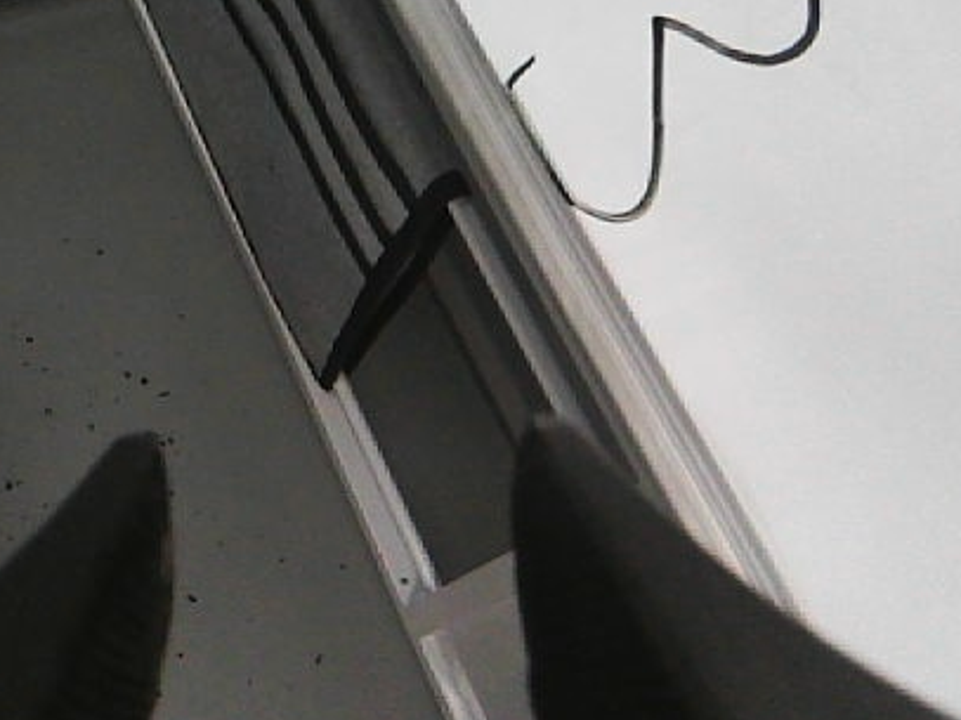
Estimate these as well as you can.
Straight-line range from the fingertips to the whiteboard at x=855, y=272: 22.3 cm.
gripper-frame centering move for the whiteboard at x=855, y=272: 13.2 cm to the right and 5.3 cm down.
